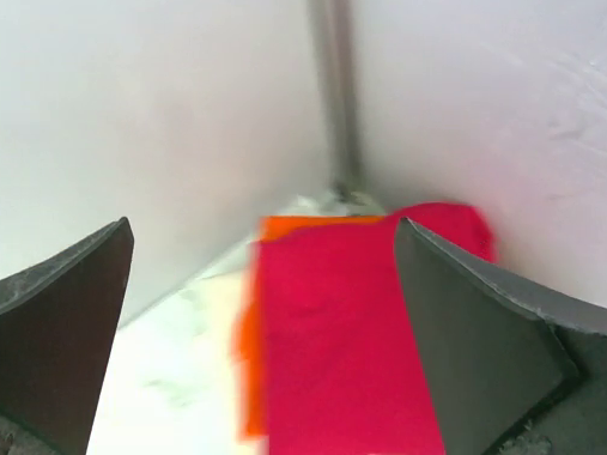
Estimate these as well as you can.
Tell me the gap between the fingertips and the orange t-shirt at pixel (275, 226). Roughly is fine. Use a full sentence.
The separation between the fingertips and the orange t-shirt at pixel (275, 226) measures 354 millimeters.
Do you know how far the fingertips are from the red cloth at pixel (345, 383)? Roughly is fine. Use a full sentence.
Distance from the claw tips to the red cloth at pixel (345, 383) is estimated at 275 millimeters.
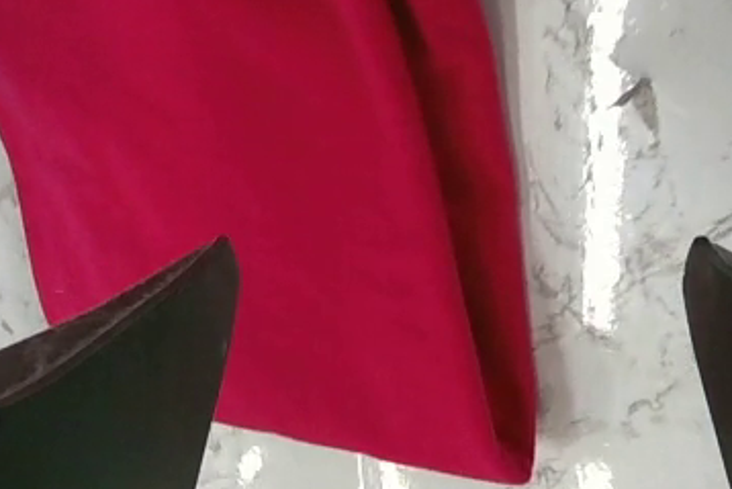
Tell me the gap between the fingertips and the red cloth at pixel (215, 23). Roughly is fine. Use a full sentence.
The separation between the fingertips and the red cloth at pixel (215, 23) measures 130 millimeters.
